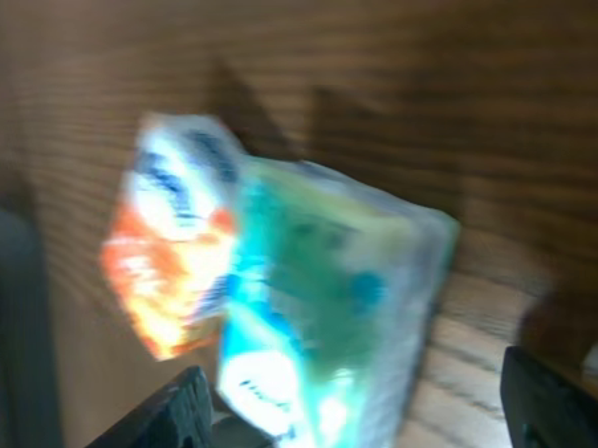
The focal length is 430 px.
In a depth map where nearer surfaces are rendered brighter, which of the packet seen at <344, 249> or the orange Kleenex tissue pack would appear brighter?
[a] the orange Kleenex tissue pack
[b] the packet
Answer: b
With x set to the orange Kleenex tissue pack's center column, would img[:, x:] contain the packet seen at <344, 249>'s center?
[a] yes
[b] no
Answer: a
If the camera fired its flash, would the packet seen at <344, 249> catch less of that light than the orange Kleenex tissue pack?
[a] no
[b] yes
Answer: a
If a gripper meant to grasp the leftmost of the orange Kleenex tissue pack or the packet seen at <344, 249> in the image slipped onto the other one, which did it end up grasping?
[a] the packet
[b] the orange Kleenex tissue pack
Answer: a
